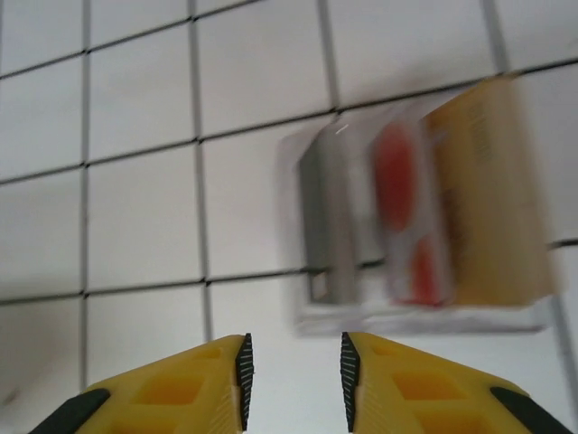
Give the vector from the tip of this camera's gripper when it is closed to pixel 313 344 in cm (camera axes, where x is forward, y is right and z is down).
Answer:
(12.0, 1.3, 4.0)

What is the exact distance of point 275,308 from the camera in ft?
0.729

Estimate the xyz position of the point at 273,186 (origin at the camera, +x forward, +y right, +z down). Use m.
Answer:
(0.235, -0.010, -0.022)

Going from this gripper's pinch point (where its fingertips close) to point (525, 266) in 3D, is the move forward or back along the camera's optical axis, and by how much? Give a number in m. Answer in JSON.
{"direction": "forward", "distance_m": 0.034}

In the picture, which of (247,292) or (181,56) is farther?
(181,56)

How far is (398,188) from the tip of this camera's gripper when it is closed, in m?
0.095

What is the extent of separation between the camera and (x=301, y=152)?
23.3 centimetres

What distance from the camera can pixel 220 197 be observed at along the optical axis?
9.59 inches

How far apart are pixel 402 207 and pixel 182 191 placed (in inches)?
6.20

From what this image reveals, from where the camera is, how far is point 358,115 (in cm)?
22.7

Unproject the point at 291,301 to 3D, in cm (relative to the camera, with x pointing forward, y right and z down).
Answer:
(22.0, 0.2, 5.0)

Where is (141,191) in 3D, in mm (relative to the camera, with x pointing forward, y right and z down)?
(261, -108, -22)

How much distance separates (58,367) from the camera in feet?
0.845

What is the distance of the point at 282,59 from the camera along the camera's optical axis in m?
0.247

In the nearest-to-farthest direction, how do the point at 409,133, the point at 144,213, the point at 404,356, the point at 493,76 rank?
the point at 404,356 < the point at 409,133 < the point at 493,76 < the point at 144,213

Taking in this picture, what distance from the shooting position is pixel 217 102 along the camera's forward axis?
256 millimetres

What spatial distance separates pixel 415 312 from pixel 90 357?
0.733ft

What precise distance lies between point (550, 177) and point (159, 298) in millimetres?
250

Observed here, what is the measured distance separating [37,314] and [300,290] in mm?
207

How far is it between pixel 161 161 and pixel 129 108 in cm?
5.5

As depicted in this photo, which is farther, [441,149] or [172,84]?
[172,84]

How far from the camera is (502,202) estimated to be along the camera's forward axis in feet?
0.435

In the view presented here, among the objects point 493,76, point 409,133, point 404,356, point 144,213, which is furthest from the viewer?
point 144,213

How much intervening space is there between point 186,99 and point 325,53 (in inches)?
4.16

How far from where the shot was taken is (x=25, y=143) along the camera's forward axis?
0.299 m

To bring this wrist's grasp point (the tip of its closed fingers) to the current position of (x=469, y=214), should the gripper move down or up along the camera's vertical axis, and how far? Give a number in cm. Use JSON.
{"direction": "up", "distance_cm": 3.7}

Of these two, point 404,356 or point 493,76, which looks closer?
point 404,356
